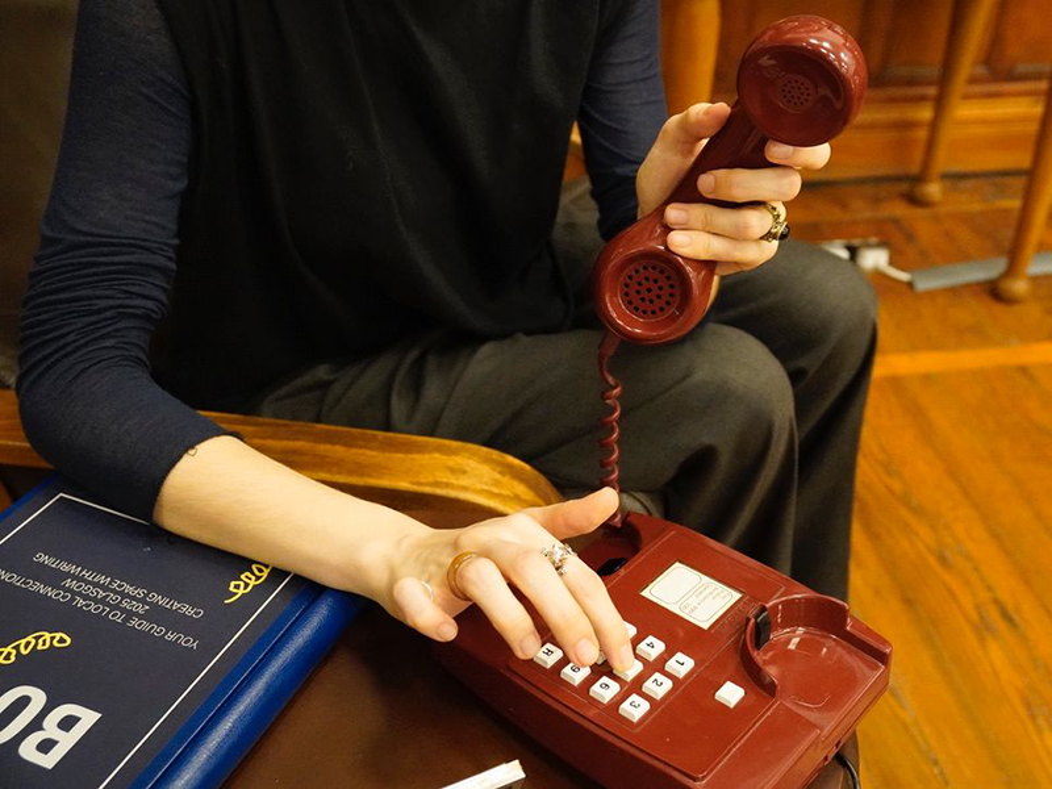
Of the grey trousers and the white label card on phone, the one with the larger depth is the grey trousers.
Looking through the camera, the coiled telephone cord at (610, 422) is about 99 cm away.
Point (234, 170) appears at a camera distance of 99 cm.
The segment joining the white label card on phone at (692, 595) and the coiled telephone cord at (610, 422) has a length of 19 cm.
